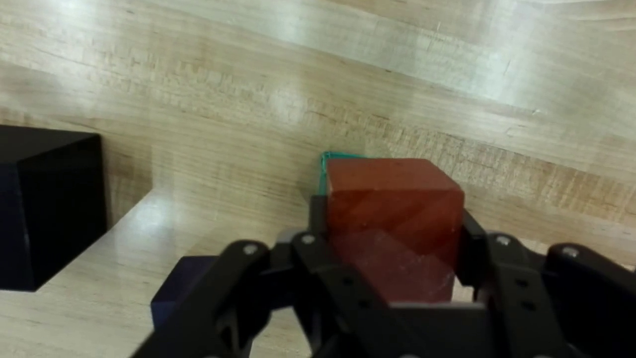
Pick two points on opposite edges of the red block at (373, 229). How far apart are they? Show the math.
Real size ≈ 5.1 cm
Endpoints: (327, 229), (460, 231)
Size in pixels = sqrt((460 - 327)^2 + (231 - 229)^2) = 133 px
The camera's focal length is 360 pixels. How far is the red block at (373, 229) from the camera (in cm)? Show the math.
Depth = focal length * real size / size in pixels = 360 * 5.1 / 133 = 13.8 cm
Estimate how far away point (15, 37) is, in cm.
20.8
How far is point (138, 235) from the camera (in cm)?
24.4
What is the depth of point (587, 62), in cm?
21.1
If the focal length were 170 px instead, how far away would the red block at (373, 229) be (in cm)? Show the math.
Depth = focal length * real size / size in pixels = 170 * 5.1 / 133 = 6.5 cm
